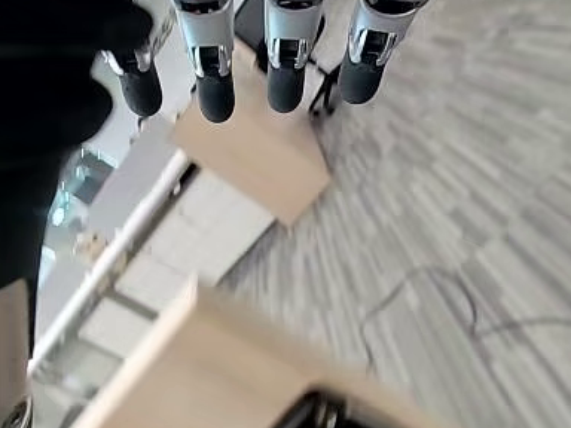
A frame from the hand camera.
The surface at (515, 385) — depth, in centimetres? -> ~103.2 cm
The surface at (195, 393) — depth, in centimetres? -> ~21.7 cm
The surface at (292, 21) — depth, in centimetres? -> ~15.7 cm
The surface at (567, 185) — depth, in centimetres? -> ~124.2 cm
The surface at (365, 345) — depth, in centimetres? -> ~146.4 cm
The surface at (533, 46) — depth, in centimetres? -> ~170.8 cm
